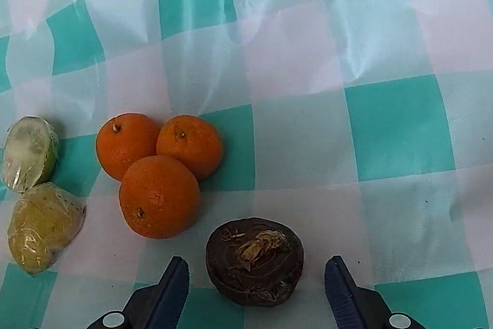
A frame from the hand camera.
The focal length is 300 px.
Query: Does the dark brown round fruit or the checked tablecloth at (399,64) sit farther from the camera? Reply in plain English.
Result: Checking the dark brown round fruit against the checked tablecloth, the farther from the camera turns out to be the checked tablecloth.
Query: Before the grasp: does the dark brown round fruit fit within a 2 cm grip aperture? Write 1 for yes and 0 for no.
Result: 0
